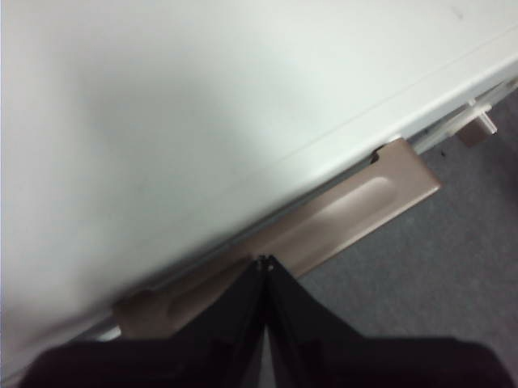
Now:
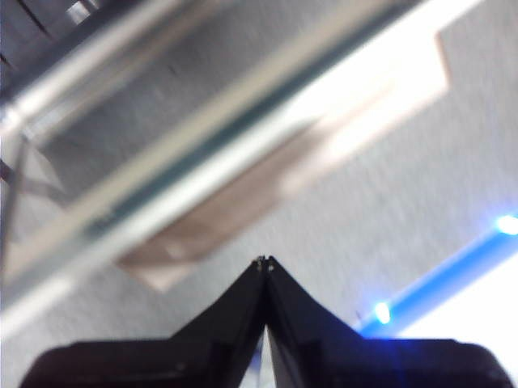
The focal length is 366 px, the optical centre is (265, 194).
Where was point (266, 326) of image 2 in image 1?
on the gripper
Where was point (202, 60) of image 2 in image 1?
hidden
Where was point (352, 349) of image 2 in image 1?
on the gripper
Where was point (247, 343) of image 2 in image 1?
on the gripper
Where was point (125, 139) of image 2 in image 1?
hidden
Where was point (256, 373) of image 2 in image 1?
moved
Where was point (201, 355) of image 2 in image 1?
on the gripper
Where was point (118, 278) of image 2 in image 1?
out of view
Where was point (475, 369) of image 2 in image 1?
on the gripper
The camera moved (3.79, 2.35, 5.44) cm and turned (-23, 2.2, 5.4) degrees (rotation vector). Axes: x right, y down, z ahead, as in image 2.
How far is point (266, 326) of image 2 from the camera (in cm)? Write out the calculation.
Match in image 1: it moves with the camera, so can't triangulate
Depth ≈ 11.7 cm
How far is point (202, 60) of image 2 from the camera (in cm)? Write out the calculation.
Match in image 1: hidden, so can't triangulate
Depth ≈ 27.9 cm
